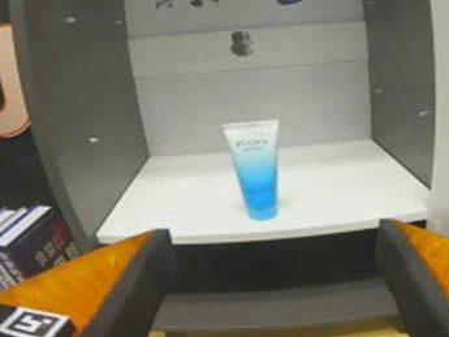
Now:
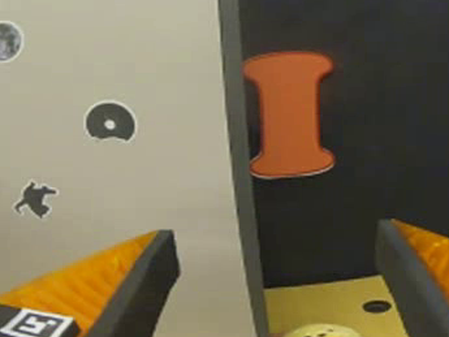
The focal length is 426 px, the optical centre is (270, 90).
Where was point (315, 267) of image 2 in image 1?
hidden
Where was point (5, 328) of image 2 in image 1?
on the gripper
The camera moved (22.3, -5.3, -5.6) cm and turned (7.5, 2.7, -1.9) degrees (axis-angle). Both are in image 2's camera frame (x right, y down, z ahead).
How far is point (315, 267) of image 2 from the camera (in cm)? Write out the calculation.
Match in image 1: hidden, so can't triangulate
Depth by eye ≈ 91.3 cm
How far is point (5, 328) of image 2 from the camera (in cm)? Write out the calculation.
Match in image 1: it moves with the camera, so can't triangulate
Depth by eye ≈ 6.7 cm
